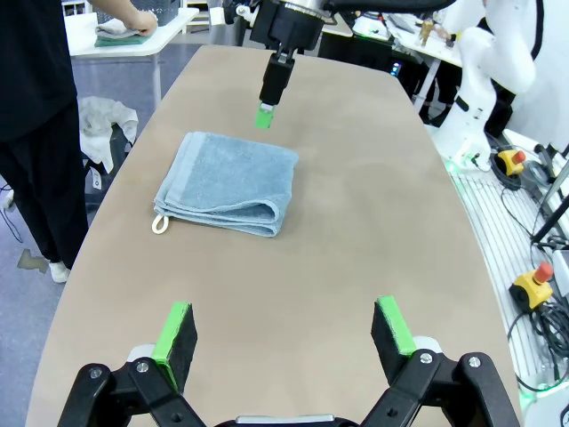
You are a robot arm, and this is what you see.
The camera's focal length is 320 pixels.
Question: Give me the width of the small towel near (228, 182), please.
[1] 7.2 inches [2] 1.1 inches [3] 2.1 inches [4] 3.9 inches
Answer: [1] 7.2 inches

